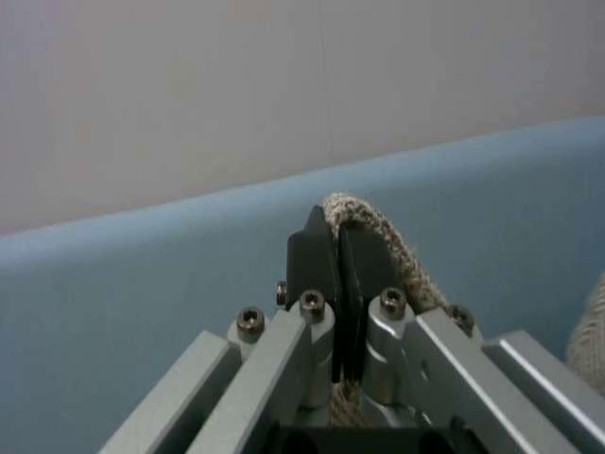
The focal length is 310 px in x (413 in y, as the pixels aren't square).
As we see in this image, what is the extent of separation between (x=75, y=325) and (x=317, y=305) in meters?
0.651

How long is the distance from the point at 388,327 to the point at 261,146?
2.023 feet

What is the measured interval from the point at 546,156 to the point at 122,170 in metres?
0.865

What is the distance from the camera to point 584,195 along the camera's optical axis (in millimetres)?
596

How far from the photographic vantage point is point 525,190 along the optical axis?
0.587 metres

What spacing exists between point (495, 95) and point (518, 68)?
0.213 ft

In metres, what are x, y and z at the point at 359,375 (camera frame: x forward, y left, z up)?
(0.104, -0.020, -0.038)

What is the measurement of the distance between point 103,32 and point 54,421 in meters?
0.585

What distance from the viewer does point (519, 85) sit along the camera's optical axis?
697 millimetres

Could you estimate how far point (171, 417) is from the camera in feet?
0.197

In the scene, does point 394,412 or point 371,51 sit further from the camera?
point 371,51

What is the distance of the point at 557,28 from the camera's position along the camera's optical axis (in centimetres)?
68.0

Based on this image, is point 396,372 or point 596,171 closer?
point 396,372

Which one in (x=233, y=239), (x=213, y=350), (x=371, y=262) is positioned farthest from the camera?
(x=233, y=239)

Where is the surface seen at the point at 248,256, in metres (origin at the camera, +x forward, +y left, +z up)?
(0.571, 0.096, -0.039)

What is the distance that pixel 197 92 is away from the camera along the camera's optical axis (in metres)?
0.642

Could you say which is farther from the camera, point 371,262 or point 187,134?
point 187,134

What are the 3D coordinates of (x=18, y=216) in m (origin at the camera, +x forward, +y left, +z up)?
(0.659, 0.611, 0.021)

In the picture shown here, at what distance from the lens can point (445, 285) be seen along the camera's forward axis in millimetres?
602

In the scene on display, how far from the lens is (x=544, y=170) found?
1.916ft

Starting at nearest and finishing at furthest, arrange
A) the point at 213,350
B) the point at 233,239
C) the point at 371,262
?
the point at 213,350
the point at 371,262
the point at 233,239

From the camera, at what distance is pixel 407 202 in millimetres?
576

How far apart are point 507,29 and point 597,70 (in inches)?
9.49
